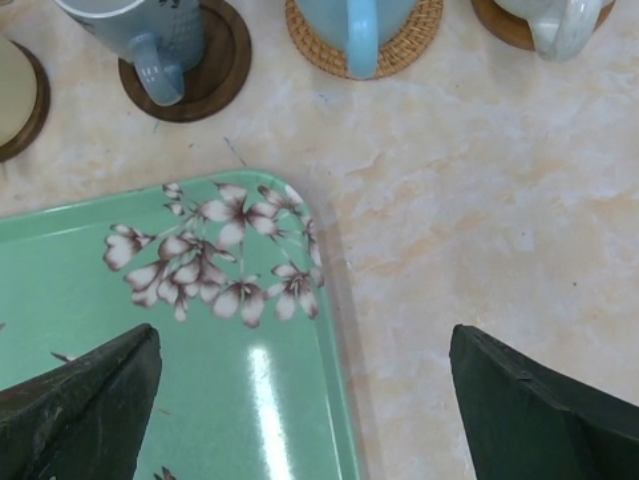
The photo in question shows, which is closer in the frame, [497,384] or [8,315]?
[497,384]

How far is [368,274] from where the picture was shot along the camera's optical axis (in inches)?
12.39

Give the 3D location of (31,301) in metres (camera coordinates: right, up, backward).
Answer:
(-0.184, -0.039, -0.328)

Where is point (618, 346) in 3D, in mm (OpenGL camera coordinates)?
(172, -61, -294)

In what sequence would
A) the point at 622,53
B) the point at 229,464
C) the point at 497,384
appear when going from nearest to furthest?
the point at 497,384 → the point at 229,464 → the point at 622,53

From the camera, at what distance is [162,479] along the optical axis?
0.301m

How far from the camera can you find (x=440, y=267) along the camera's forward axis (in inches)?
12.25

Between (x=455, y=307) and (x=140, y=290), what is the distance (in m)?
0.193

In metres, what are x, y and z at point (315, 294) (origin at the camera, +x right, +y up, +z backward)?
(-0.002, -0.032, -0.307)

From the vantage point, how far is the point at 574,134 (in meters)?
0.317

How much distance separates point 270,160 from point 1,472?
0.274 meters

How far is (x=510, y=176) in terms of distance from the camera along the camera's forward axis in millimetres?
317

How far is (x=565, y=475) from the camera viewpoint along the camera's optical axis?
8.1 centimetres

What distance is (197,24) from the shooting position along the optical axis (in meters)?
0.308

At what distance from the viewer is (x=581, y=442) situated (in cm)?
7.7

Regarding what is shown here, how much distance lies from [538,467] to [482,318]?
8.68 inches

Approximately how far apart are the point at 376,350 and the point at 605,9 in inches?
9.80

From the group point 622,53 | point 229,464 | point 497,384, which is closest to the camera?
point 497,384

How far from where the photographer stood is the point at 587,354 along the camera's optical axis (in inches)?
11.61

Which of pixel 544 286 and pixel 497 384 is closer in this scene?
pixel 497 384

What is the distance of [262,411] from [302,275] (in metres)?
0.084

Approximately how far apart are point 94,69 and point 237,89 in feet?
0.336

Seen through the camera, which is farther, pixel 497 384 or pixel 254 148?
pixel 254 148
